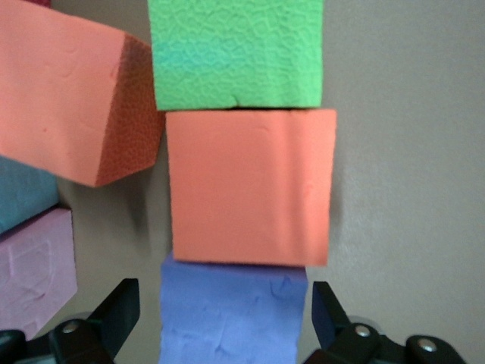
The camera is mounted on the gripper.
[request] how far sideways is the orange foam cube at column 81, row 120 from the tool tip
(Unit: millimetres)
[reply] Left 51 mm
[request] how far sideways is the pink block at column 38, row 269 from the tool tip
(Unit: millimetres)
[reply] Left 103 mm
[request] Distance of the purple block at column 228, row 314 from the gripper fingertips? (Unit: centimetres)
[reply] 4.5 cm
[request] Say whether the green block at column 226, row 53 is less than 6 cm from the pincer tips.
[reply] No
